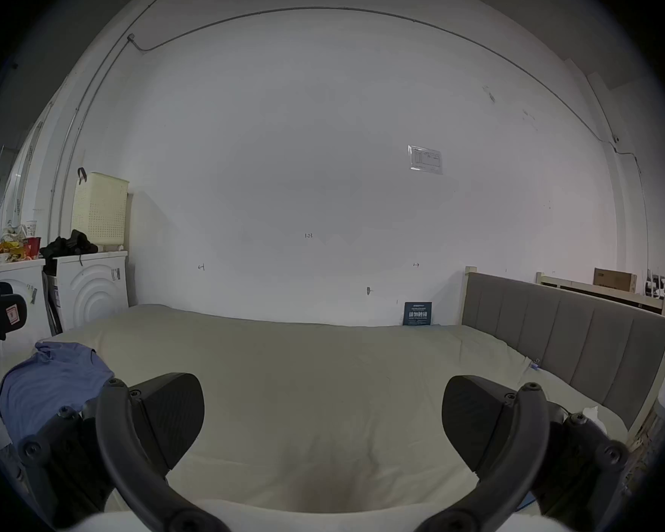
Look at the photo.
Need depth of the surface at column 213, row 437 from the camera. About 0.300m.
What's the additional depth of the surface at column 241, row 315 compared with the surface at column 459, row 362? About 0.507m.
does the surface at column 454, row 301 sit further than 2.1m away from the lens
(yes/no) No.
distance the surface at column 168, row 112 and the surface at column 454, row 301 About 2.424m.
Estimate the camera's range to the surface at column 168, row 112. About 1.025m.
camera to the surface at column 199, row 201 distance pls About 1.096m.
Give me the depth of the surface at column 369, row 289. About 1.164m.
